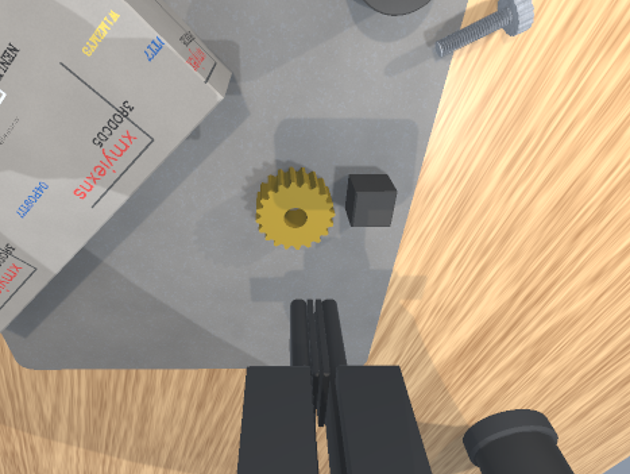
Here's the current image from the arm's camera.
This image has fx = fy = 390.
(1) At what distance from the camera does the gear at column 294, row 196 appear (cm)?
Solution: Looks like 21cm.
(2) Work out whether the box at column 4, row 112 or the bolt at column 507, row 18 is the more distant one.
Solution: I think the bolt.
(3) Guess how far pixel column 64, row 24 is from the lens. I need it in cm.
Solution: 13cm, roughly.
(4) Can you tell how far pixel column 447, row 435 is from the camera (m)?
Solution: 0.42m from the camera.
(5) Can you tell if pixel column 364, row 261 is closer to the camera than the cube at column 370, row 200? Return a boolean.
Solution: false
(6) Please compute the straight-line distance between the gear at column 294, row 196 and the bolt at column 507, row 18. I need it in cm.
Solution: About 13cm, straight-line.
